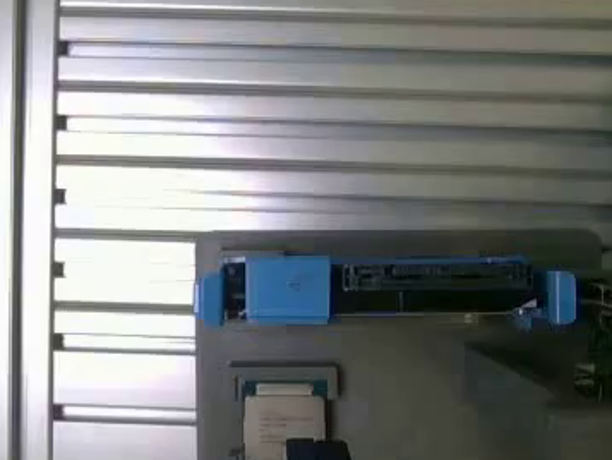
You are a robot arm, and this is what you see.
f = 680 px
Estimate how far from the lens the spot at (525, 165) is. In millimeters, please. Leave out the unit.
375
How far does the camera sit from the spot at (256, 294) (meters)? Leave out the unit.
0.207
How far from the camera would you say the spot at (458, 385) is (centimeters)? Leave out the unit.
36.4
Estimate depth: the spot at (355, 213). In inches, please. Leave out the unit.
14.6
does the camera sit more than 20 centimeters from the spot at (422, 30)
yep
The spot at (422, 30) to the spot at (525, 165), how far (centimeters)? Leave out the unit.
9.1
